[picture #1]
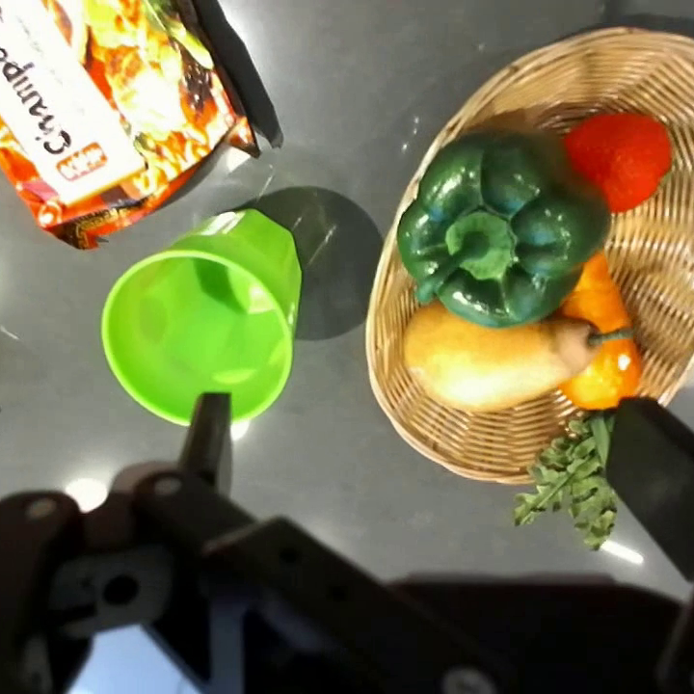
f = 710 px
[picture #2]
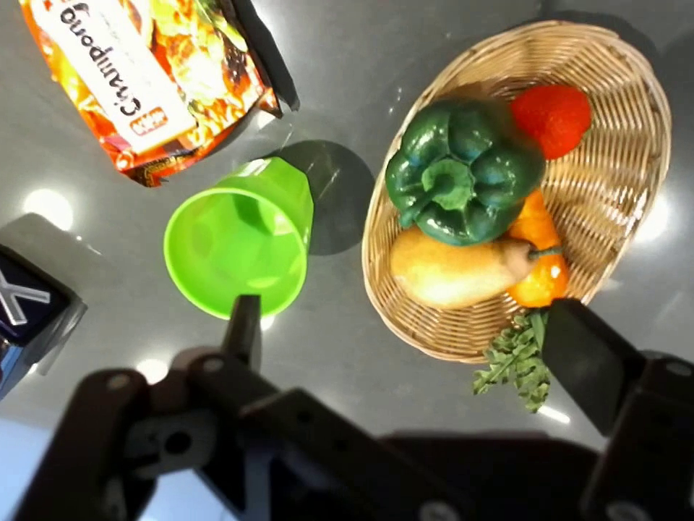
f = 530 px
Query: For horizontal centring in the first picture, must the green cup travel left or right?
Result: Right
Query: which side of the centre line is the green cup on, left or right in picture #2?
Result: Left
